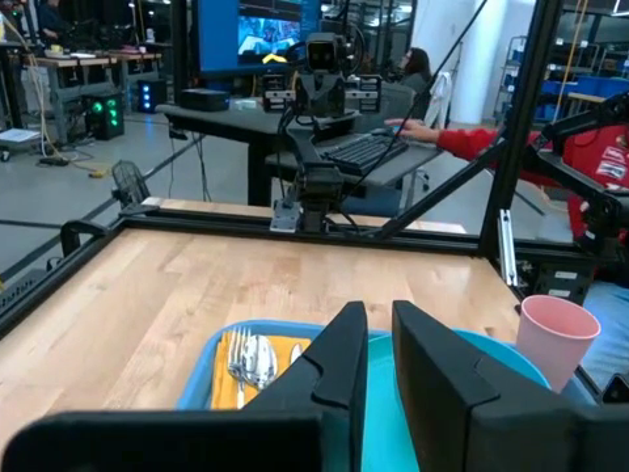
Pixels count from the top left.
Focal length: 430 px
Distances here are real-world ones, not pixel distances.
how far apart point 104,392 and point 193,367
No need to be exact. Write numbers in words.
nine centimetres

how far apart point 88,159 and point 362,182
No need to be exact. Write numbers in words.
three hundred forty-two centimetres

how far apart point 32,79 and point 419,416
No need to be exact. Write numbers in words.
four hundred eighty-three centimetres

Seen from the camera, which is farther off, point 193,367 or point 32,79?
point 32,79

Which is the far one, point 104,392 or point 88,159?
point 88,159

Tell me how far into the scene point 362,182 sits, measured from the camera. No need to be exact. Write numbers in words.
one hundred centimetres

